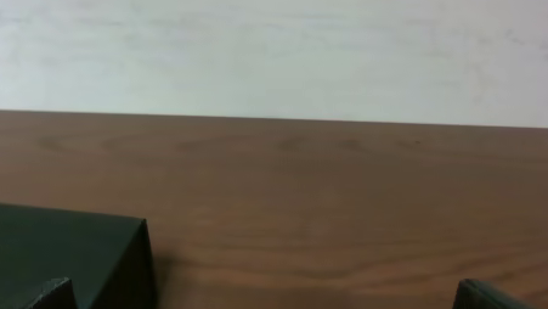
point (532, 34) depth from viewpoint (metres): 0.54
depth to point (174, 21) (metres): 0.53
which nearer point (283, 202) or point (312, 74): point (283, 202)
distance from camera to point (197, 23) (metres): 0.53
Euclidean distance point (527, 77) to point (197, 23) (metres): 0.47
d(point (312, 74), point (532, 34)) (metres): 0.30
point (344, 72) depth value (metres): 0.57
